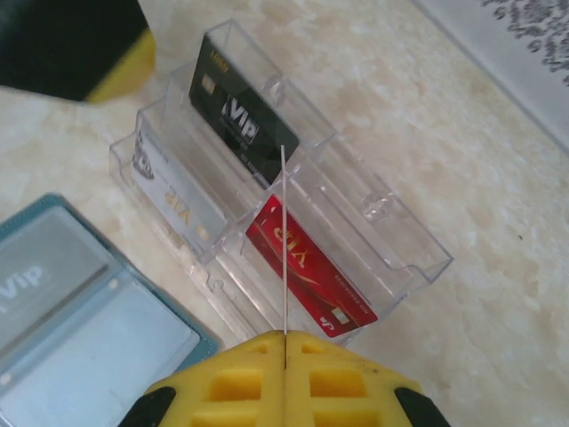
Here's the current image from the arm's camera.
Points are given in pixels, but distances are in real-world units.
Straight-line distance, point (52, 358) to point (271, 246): 14.2 cm.
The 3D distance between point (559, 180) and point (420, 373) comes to 30.5 cm.
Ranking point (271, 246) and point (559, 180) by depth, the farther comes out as point (559, 180).
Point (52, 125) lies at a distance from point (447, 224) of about 34.6 cm.
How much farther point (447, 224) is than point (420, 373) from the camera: 6.5 cm.
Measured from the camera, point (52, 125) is 26.2 cm away.
